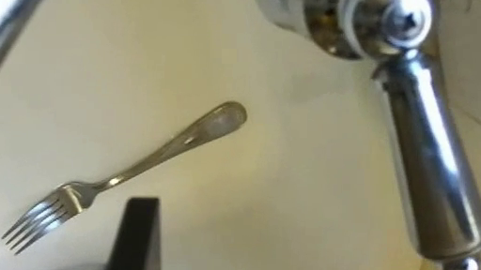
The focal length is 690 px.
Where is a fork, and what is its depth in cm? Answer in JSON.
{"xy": [169, 150], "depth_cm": 55.2}
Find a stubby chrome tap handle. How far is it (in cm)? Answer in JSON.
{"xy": [436, 170], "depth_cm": 16.0}
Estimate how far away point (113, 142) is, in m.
0.544
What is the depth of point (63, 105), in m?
0.526
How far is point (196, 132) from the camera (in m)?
0.551
